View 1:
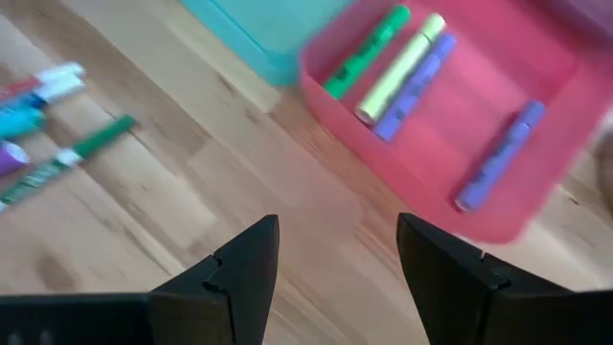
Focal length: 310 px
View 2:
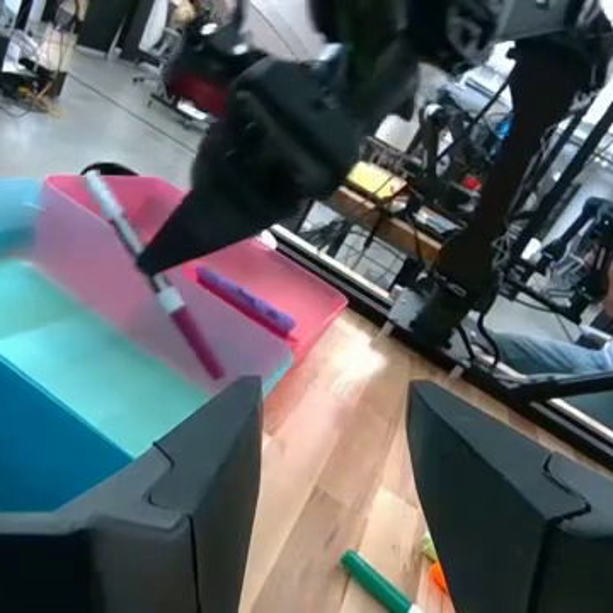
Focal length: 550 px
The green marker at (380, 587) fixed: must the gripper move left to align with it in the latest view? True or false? False
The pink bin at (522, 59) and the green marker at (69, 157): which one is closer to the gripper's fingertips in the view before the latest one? green marker
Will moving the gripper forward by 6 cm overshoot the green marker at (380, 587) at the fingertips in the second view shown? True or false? False
